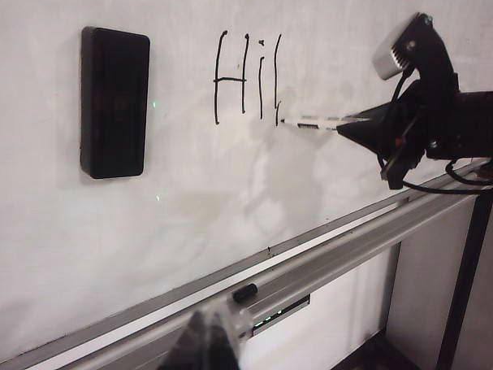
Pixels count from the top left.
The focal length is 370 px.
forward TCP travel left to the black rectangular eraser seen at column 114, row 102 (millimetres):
240
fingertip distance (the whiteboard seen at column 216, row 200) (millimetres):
358
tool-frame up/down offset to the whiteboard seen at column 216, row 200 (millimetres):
down by 166
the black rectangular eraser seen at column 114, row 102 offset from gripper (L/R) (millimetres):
left by 100
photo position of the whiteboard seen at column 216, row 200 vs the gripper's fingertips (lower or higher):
higher
